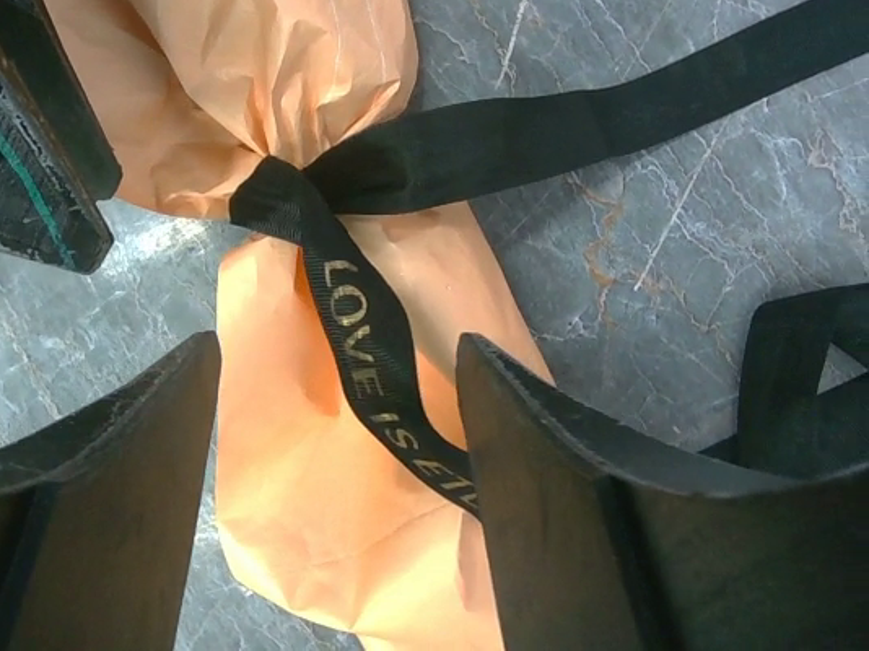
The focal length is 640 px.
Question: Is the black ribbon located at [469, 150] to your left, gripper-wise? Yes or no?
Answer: no

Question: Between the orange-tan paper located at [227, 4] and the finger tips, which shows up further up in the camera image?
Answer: the orange-tan paper located at [227, 4]

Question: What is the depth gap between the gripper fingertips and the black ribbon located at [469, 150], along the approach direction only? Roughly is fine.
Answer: 5 centimetres

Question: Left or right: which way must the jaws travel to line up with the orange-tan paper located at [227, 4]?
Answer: left

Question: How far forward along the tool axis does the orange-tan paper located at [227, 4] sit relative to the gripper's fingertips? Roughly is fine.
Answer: 10 centimetres

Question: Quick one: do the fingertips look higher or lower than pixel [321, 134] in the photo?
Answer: lower

